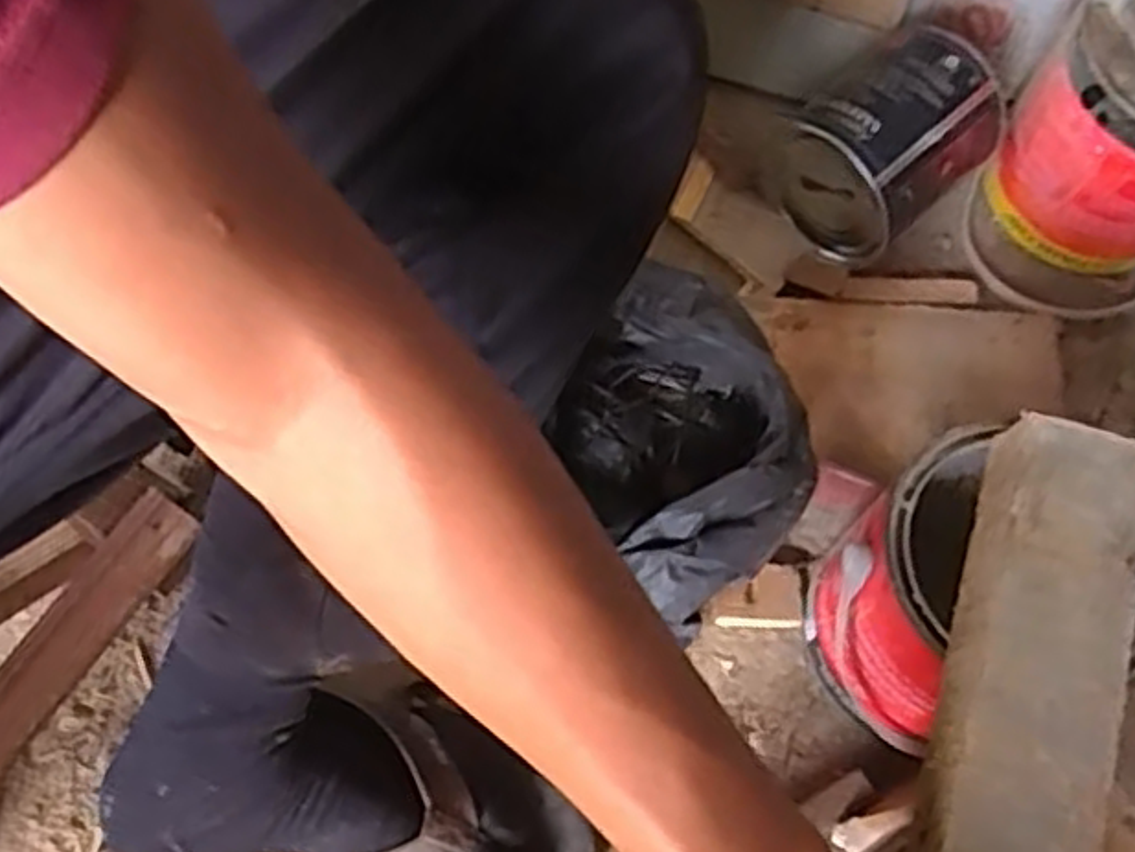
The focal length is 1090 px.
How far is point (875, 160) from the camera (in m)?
0.691
